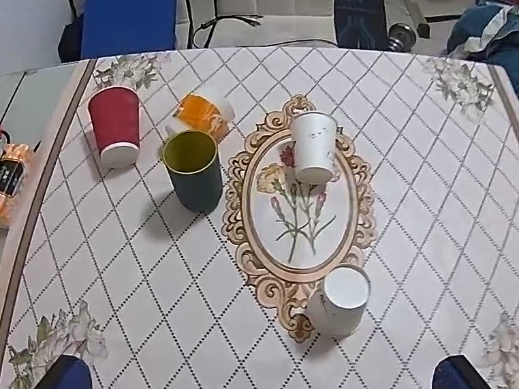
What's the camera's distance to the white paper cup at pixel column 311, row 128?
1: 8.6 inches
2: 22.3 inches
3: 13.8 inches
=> 2
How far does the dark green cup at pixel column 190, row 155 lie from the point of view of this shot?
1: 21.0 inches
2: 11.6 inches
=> 1
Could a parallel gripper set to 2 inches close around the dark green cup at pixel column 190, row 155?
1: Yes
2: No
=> 2
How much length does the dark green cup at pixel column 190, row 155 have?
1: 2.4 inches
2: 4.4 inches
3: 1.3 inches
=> 2
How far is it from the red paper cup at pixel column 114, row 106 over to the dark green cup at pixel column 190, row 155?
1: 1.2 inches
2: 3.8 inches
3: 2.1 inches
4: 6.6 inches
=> 4
